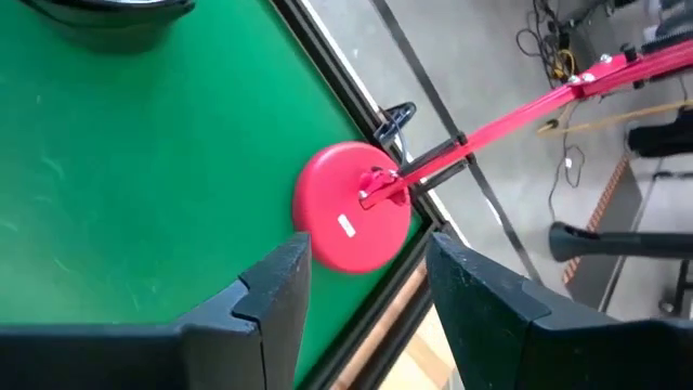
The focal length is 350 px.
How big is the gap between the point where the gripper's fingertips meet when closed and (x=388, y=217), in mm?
300

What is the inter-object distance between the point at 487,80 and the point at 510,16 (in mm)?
541

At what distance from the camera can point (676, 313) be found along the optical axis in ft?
10.077

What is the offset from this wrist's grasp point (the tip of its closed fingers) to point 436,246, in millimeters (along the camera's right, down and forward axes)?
(15, -4, -12)

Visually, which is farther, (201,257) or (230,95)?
(230,95)

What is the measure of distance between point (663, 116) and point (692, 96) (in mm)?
366

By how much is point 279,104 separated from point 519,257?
2.040m

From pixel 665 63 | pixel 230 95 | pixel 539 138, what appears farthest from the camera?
pixel 539 138

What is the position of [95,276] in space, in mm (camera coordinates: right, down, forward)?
(-199, 67, 279)

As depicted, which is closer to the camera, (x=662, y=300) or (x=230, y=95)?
(x=230, y=95)

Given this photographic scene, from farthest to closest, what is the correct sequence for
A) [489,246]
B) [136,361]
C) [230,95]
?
[489,246]
[230,95]
[136,361]

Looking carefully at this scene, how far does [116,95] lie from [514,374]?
345mm

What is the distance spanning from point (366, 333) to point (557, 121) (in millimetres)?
2503

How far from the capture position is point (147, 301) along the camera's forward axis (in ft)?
0.975

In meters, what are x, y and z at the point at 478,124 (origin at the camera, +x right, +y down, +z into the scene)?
(0.732, -0.378, 1.925)

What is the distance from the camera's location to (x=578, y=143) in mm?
2543

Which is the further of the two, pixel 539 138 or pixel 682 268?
pixel 682 268

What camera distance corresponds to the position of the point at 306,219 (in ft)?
1.186

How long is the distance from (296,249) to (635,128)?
13.212 ft

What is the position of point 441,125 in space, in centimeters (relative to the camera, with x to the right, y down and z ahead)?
(48.5, -34.0, 176.3)

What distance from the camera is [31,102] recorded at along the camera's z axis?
10.51 inches

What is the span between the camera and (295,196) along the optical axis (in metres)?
0.375

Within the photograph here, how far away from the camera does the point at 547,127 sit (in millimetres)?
2294

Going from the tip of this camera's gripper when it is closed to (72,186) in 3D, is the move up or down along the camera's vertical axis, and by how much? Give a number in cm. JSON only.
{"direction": "up", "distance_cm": 2.3}

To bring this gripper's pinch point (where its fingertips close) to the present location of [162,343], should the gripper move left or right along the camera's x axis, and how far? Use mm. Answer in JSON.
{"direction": "left", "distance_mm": 28}

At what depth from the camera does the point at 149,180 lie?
30.6 cm

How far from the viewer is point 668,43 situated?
265 millimetres
